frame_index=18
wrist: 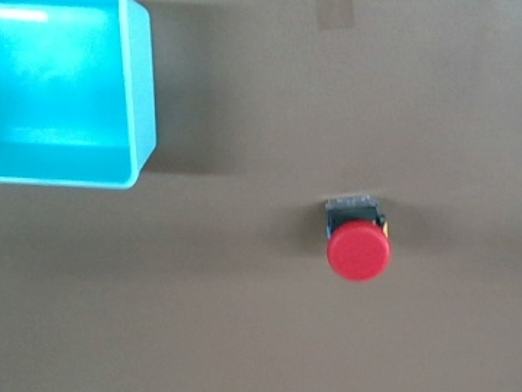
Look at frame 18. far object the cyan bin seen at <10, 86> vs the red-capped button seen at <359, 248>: the cyan bin
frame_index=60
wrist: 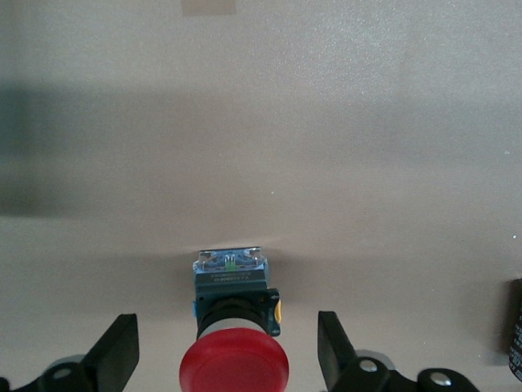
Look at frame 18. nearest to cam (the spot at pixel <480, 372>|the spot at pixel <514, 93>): the spot at pixel <514, 93>
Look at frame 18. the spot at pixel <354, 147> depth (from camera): 391 mm
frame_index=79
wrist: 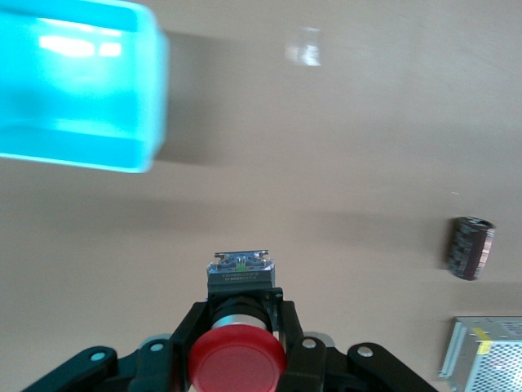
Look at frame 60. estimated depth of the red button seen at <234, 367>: 119 mm
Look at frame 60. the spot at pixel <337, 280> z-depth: 201 mm
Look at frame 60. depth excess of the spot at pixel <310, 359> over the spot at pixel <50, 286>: 30 mm
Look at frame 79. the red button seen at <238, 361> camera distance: 118 mm
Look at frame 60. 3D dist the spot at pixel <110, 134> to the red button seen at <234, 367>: 117 mm
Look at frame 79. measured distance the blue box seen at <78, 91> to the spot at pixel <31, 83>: 38 mm
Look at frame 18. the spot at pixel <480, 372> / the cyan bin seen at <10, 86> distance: 405 mm
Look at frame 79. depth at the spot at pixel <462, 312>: 376 mm
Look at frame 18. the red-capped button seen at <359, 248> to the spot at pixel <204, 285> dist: 146 mm
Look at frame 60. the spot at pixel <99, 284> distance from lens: 188 mm
